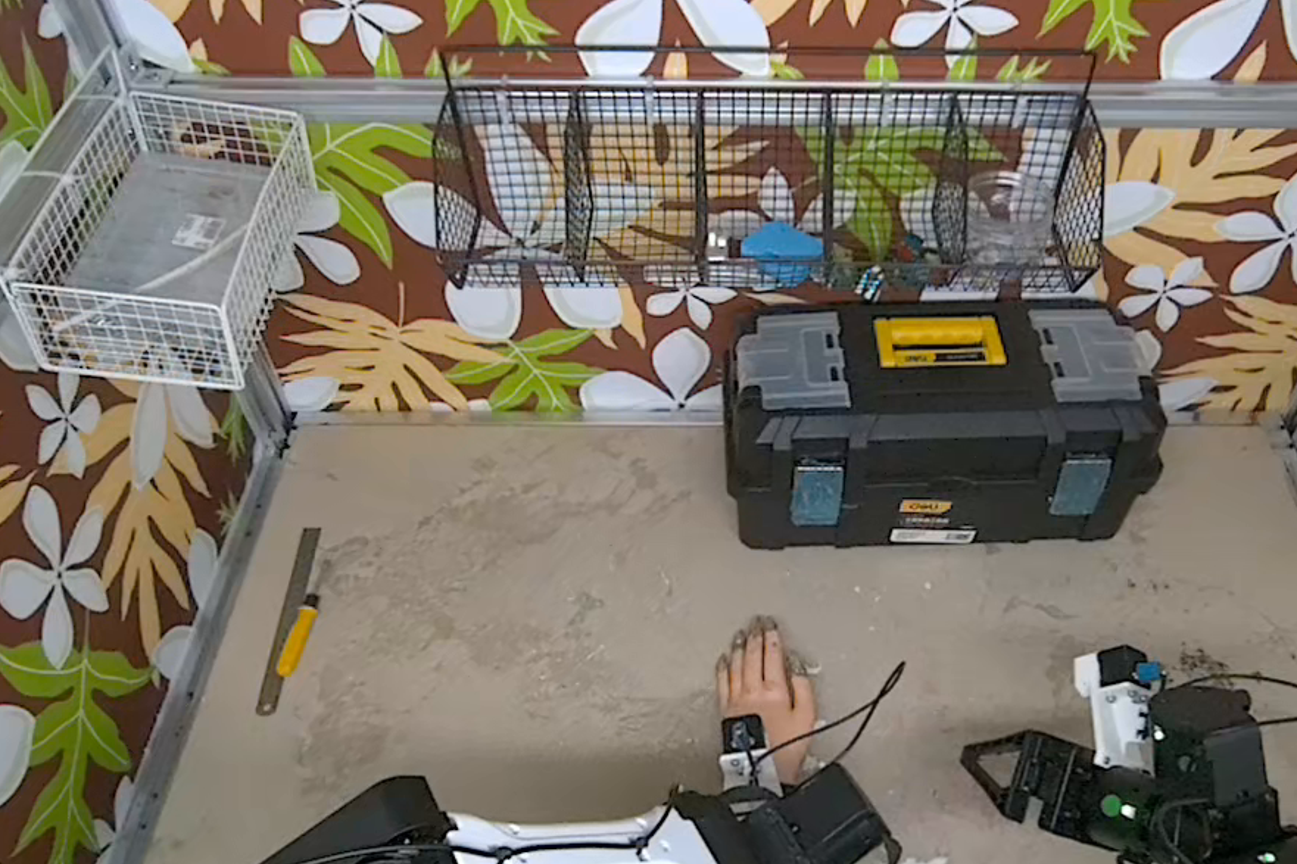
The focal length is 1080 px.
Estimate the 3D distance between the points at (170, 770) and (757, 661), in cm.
55.0
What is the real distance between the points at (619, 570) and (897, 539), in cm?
28.5
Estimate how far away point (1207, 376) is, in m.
1.231
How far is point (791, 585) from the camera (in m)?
1.088
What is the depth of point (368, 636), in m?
1.050
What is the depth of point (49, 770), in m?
0.867
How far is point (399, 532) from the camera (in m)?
1.129
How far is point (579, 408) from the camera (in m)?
1.271
